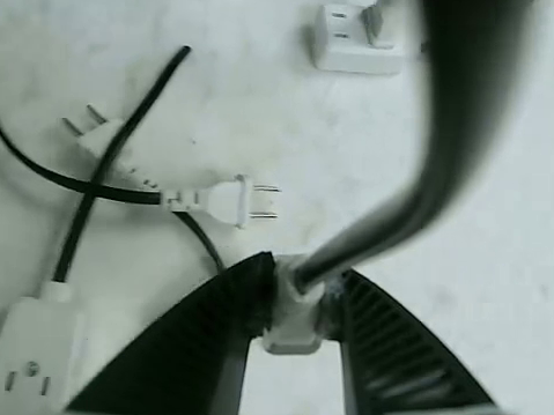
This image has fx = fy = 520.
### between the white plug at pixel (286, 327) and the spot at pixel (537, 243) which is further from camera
spot at pixel (537, 243)

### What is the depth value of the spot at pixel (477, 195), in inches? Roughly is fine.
10

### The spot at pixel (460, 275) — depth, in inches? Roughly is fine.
10

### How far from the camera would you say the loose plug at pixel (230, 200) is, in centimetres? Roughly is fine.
22

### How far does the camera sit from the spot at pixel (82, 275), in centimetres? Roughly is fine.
22

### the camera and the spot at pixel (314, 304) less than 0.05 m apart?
Nope

